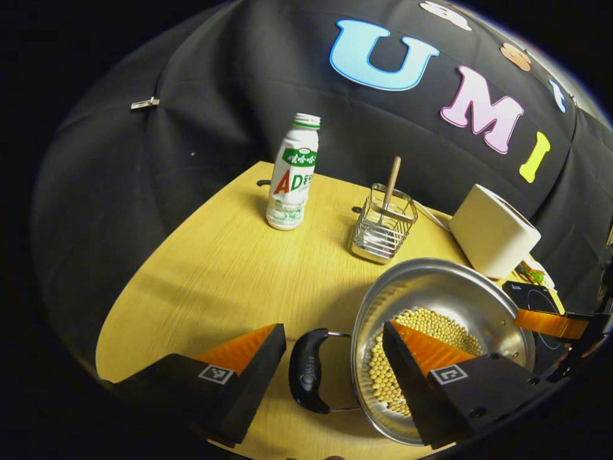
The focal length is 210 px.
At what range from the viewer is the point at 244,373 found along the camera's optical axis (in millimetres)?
77

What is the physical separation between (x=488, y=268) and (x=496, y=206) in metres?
0.156

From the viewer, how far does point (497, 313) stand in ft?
0.587

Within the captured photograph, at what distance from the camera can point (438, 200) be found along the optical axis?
0.657 m

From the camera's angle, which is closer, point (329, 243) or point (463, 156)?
point (329, 243)

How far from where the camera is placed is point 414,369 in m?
0.071

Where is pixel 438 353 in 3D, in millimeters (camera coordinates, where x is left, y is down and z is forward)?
(-74, 83, 79)

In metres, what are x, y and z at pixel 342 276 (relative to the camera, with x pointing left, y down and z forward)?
(-0.050, 0.075, 0.277)

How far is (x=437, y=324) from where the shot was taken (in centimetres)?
21.2

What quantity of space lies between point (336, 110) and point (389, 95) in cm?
17.8

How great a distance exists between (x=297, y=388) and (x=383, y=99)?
28.17 inches

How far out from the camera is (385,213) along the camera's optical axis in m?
0.260

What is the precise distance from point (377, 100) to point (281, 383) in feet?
2.400

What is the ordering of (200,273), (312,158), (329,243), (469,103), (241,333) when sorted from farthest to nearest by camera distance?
1. (469,103)
2. (329,243)
3. (312,158)
4. (200,273)
5. (241,333)

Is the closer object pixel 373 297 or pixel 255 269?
pixel 373 297

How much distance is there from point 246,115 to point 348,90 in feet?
1.043

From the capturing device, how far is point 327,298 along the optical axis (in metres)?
0.242

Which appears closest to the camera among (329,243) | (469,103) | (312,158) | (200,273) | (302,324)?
(302,324)

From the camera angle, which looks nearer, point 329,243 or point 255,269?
point 255,269

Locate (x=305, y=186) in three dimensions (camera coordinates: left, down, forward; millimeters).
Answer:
(2, -74, 299)

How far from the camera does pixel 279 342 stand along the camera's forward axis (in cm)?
12.9

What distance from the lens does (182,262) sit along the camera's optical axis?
0.234m

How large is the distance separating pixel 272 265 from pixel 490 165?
0.865 metres
